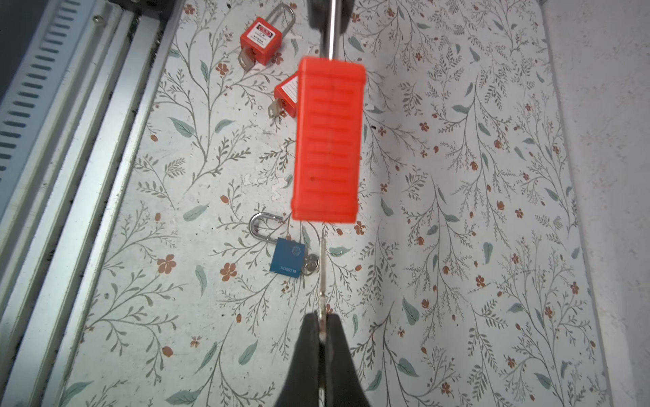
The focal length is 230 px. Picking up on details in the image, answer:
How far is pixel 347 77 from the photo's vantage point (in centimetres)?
6.6

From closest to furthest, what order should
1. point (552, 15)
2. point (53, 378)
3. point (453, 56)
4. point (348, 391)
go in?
point (348, 391) < point (53, 378) < point (453, 56) < point (552, 15)

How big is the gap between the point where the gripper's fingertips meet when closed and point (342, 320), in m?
0.20

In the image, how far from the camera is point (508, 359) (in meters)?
0.32

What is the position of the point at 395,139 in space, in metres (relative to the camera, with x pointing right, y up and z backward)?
(0.112, 0.083, -0.353)

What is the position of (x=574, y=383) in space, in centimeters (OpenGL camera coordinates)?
(37.7, -26.2, -34.1)

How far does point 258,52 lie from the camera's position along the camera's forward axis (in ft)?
1.01

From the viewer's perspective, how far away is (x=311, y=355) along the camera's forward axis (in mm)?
70

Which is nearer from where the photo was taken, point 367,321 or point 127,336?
point 127,336

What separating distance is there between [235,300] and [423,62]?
1.485ft

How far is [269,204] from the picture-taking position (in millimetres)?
284

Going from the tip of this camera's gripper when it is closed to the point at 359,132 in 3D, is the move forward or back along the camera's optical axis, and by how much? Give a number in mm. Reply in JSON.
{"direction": "back", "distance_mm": 28}

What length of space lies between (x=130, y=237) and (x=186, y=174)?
82 millimetres

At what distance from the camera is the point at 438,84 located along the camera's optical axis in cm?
40.1

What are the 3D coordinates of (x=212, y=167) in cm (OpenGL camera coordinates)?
(-13.4, 3.3, -27.6)

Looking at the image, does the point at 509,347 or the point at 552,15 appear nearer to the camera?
the point at 509,347

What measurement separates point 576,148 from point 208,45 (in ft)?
2.32

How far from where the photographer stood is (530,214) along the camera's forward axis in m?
0.39

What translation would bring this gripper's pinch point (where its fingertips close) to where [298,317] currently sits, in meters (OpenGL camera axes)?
(-0.027, -0.081, -0.171)

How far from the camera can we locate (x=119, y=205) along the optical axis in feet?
0.80

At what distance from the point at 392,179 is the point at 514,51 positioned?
0.42m

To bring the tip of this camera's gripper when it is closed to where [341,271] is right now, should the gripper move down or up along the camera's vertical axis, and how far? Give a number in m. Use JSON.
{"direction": "down", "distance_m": 0.039}

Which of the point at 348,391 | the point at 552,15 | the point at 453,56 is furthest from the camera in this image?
the point at 552,15

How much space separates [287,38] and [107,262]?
1.140 feet

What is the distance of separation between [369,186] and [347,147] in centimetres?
26.5

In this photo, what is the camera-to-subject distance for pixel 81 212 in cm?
23.4

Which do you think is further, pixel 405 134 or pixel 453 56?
pixel 453 56
